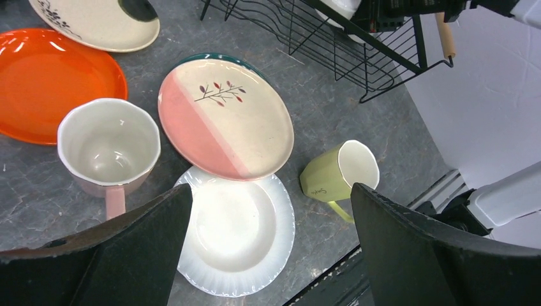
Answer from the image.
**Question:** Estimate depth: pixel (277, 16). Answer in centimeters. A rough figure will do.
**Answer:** ~58 centimeters

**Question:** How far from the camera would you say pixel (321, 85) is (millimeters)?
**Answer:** ~588 millimeters

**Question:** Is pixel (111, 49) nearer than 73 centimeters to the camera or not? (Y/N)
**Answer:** Y

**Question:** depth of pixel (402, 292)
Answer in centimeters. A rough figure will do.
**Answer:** ~9 centimeters

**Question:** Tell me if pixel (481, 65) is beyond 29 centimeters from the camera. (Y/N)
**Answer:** Y

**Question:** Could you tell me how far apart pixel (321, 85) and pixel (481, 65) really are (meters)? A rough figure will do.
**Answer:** ~0.42 meters

